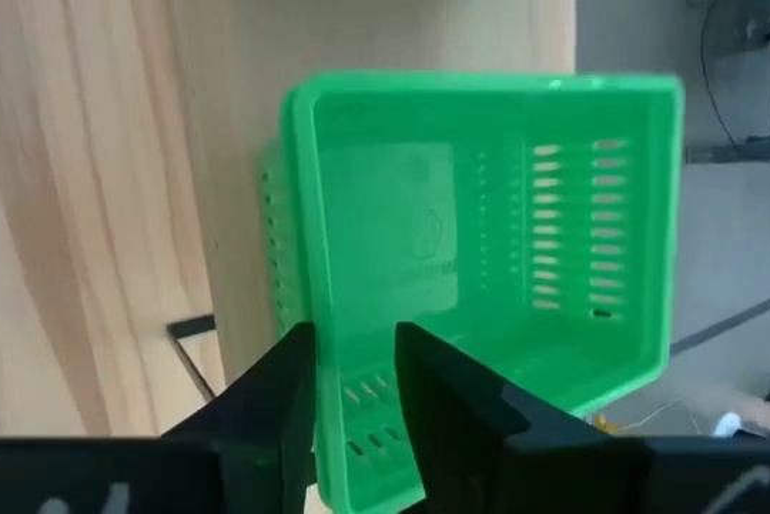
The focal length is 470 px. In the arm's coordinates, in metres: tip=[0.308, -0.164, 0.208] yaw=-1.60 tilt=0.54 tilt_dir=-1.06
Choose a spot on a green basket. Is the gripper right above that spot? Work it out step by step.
Green basket: at (471, 190)
Where the gripper would land: (264, 296)
Offset right in the image ≈ 0.095 m
Offset up in the image ≈ 0.041 m
Image right, in the arm's axes = (cos(yaw), sin(yaw)) = (cos(-1.60), sin(-1.60)) = (-0.029, -1.000)
Image up, in the arm's axes = (-sin(yaw), cos(yaw)) = (1.000, -0.029)
Move = offset right × image right + offset up × image up = 0.095 × (-0.029, -1.000) + 0.041 × (1.000, -0.029) = (0.038, -0.096) m
Goal = tip + move = (0.308, -0.164) + (0.038, -0.096) = (0.346, -0.260) m
Length of the move = √(0.038² + (-0.096)²) = 0.103 m
Lined up (within 0.02 m)? 0.103 ≥ 0.02, so no
